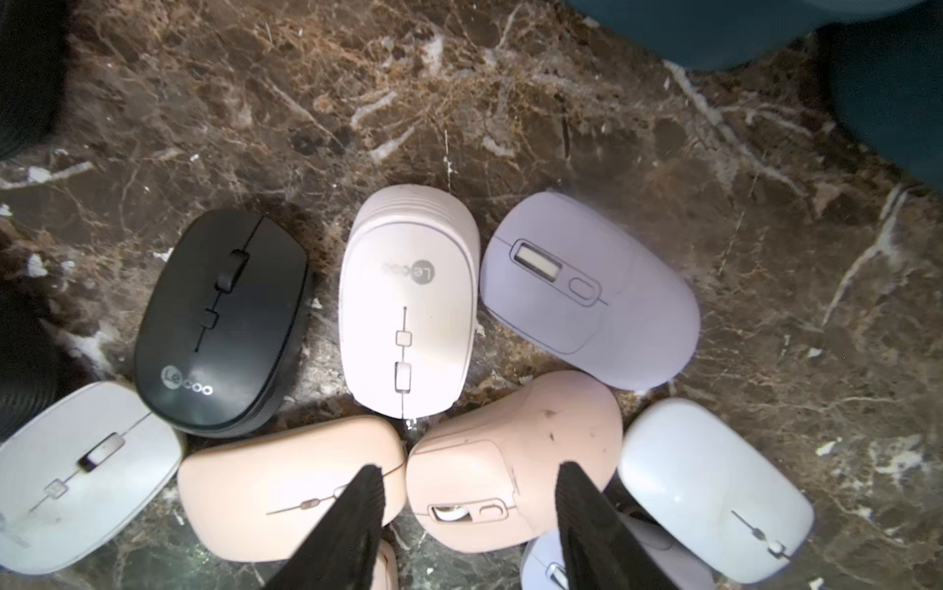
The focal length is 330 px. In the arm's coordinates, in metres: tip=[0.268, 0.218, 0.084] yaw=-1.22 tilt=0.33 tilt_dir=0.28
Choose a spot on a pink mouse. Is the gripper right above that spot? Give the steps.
Pink mouse: at (514, 438)
Spot straight below the gripper: (467, 375)
Offset right in the image ≈ 0.020 m
Offset up in the image ≈ -0.015 m
Image right, in the arm's axes = (cos(yaw), sin(yaw)) = (cos(-1.22), sin(-1.22)) = (0.344, -0.939)
Image up, in the arm's axes = (-sin(yaw), cos(yaw)) = (0.939, 0.344)
Move = offset right × image right + offset up × image up = 0.020 × (0.344, -0.939) + (-0.015) × (0.939, 0.344) = (-0.007, -0.024) m
Goal = tip + move = (0.268, 0.218) + (-0.007, -0.024) = (0.261, 0.194) m
Distance to move = √((-0.007)² + (-0.024)²) = 0.025 m
Lined up (within 0.02 m)? 0.025 ≥ 0.02, so no
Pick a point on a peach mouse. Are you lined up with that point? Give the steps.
Peach mouse: at (286, 485)
Spot straight below the gripper: (467, 375)
Offset right in the image ≈ -0.086 m
Offset up in the image ≈ -0.042 m
Image right, in the arm's axes = (cos(yaw), sin(yaw)) = (cos(-1.22), sin(-1.22)) = (0.344, -0.939)
Image up, in the arm's axes = (-sin(yaw), cos(yaw)) = (0.939, 0.344)
Move = offset right × image right + offset up × image up = -0.086 × (0.344, -0.939) + (-0.042) × (0.939, 0.344) = (-0.069, 0.066) m
Goal = tip + move = (0.268, 0.218) + (-0.069, 0.066) = (0.199, 0.284) m
Distance to move = √((-0.069)² + 0.066²) = 0.095 m
Lined up (within 0.02 m)? 0.095 ≥ 0.02, so no
